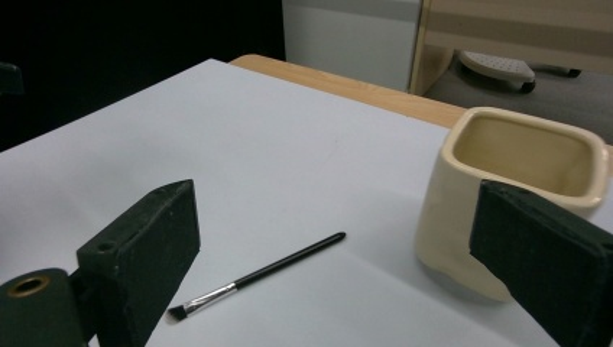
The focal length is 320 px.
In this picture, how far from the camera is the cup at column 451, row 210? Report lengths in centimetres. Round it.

Approx. 19 centimetres

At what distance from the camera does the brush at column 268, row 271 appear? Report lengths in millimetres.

Approx. 253 millimetres

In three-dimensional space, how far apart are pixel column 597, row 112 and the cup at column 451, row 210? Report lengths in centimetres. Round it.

Approx. 180 centimetres

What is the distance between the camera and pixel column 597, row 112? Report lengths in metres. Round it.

Approx. 1.44 metres

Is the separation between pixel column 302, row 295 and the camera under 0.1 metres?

No

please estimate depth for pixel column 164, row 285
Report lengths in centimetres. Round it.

Approx. 7 centimetres

